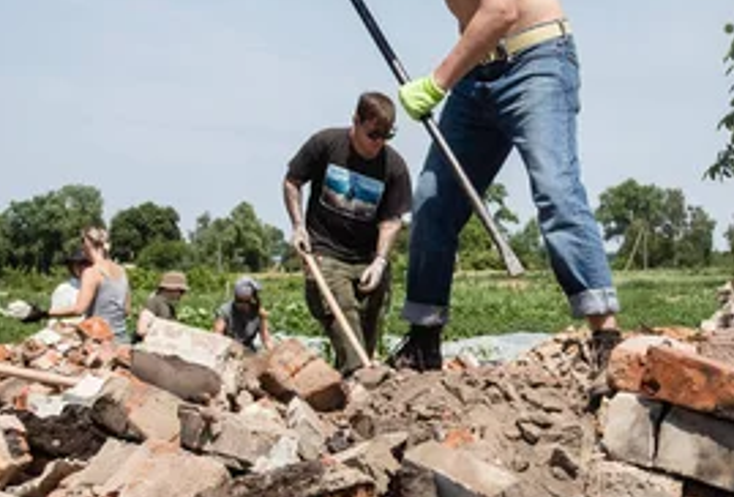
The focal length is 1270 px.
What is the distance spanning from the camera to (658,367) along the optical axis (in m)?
2.92

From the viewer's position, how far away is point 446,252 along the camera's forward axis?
5.09m

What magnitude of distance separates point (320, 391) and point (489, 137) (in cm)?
119

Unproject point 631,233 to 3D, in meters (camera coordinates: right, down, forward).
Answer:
(16.38, -0.93, 77.48)

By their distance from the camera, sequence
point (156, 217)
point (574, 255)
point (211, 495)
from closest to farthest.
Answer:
point (211, 495), point (574, 255), point (156, 217)

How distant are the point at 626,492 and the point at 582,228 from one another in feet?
5.45

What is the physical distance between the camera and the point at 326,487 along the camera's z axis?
341 cm

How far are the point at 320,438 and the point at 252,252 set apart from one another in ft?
211

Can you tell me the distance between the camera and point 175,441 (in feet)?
14.5

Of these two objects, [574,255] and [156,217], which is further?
[156,217]

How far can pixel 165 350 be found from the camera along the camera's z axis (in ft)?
16.1

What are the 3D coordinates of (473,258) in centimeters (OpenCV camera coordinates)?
(435, 39, 5141)

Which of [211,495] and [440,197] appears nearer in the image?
[211,495]

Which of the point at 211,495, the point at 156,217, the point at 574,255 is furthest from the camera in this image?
the point at 156,217

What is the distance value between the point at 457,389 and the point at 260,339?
3.73 metres

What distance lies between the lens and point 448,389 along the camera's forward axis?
4877 millimetres

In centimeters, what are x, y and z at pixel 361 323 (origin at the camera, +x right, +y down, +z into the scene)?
(-2, 39, 660)

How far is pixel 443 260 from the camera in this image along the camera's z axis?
5.10 m

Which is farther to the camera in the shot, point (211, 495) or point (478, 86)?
point (478, 86)

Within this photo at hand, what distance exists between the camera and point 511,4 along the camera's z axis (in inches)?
171

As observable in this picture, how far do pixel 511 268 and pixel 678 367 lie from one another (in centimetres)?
228

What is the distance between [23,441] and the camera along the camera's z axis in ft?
15.7

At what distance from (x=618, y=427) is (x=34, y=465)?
2533 mm
